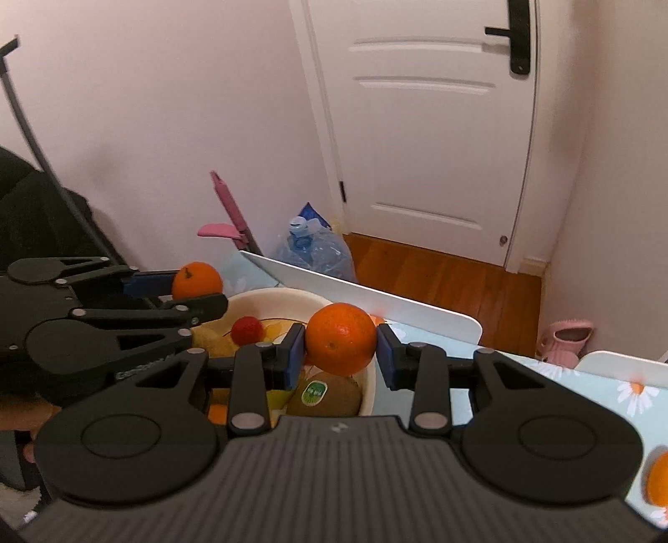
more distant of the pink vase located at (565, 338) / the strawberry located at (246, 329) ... The pink vase
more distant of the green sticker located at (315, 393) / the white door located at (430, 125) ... The white door
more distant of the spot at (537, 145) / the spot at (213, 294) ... The spot at (537, 145)
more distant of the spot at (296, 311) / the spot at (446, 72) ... The spot at (446, 72)
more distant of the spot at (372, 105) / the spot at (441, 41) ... The spot at (372, 105)
